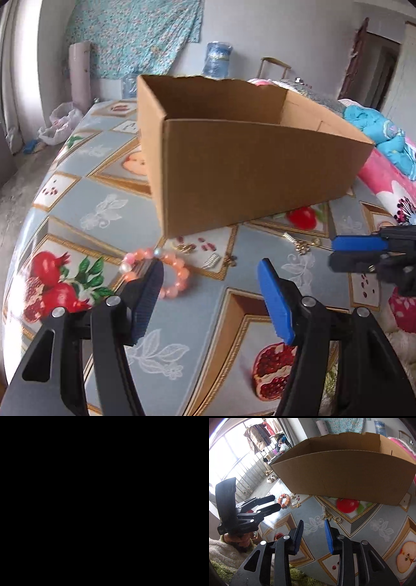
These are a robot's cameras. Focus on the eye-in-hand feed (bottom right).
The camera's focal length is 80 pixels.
<question>Estimate depth: the surface at <253, 460>.
A. 31.8 in
B. 59.7 in</question>
<answer>B. 59.7 in</answer>
<question>Estimate depth: the surface at <365, 452>.
A. 10.7 in
B. 5.3 in
C. 2.6 in
D. 21.7 in</question>
<answer>C. 2.6 in</answer>
<question>Estimate depth: the surface at <364, 512>.
A. 3.0 in
B. 5.3 in</question>
<answer>B. 5.3 in</answer>
<question>Estimate depth: the surface at <296, 493>.
A. 4.1 in
B. 6.2 in
C. 9.3 in</question>
<answer>C. 9.3 in</answer>
<question>Estimate depth: the surface at <266, 505>.
A. 50.4 in
B. 23.0 in
C. 4.8 in
D. 10.5 in</question>
<answer>D. 10.5 in</answer>
<question>Estimate depth: the surface at <282, 505>.
A. 14.5 in
B. 24.2 in
C. 8.7 in</question>
<answer>C. 8.7 in</answer>
<question>Give me the depth of the surface at <327, 533>.
A. 3.6 in
B. 5.5 in</question>
<answer>A. 3.6 in</answer>
